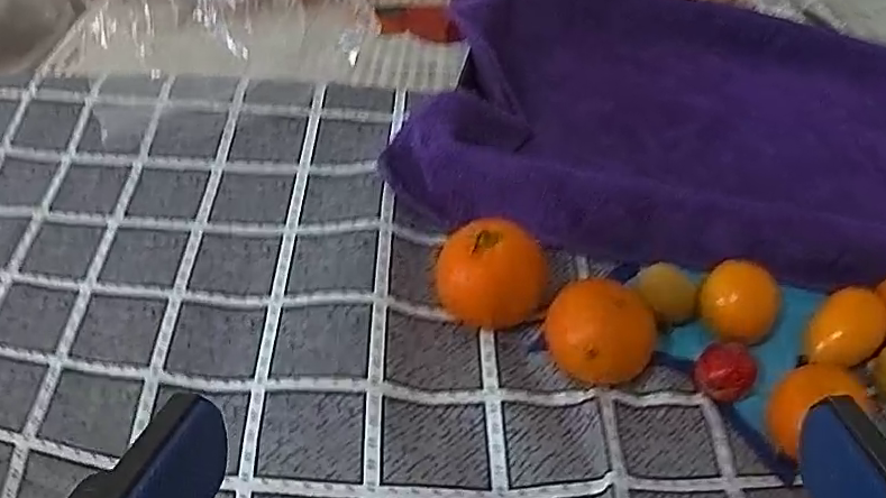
Q: If this photo were printed on thin paper and held up to a light, would the smaller orange fruit @ <740, 297> look to the left or right of the big orange @ <491, 273> when seen from the back?
A: left
Q: Which way in the image would the smaller orange fruit @ <740, 297> need to slide to cover the big orange @ <491, 273>, left or right?
A: left
Q: Suppose another picture is butted against this photo's left edge. Is the cloth @ <635, 126> nearer that shared border than the opposite edge?
A: no
